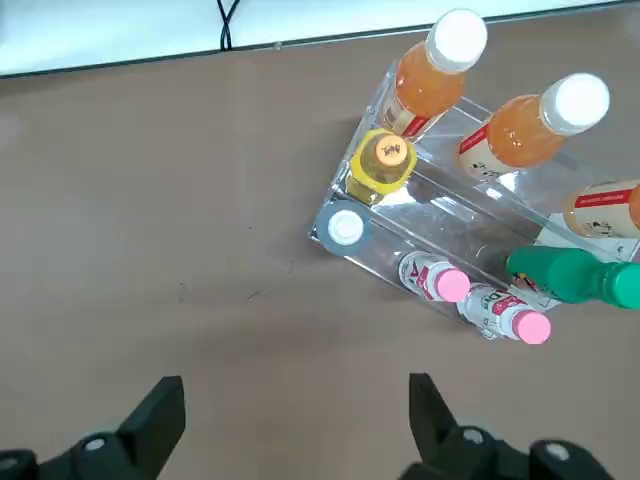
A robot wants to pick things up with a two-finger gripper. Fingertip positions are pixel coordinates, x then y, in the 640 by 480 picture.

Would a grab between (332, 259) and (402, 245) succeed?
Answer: No

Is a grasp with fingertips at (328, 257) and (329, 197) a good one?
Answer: No

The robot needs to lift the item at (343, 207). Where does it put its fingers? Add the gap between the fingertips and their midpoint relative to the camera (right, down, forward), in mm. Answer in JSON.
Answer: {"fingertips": [[310, 228], [382, 226]], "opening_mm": 87, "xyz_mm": [30, -17, 466]}

